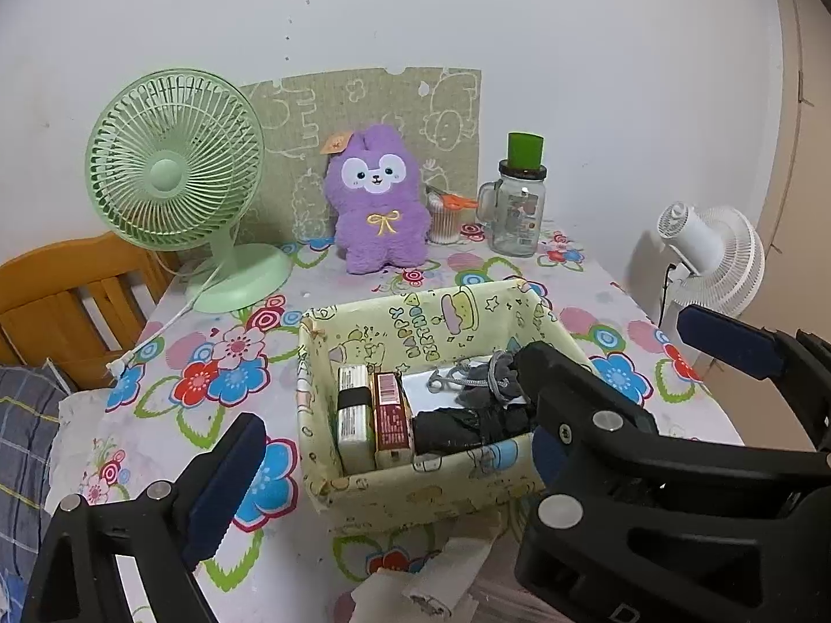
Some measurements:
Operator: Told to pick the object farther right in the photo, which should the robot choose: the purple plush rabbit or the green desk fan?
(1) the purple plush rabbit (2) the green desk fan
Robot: 1
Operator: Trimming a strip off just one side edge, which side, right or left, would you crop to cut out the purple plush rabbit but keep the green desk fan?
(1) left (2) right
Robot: 2
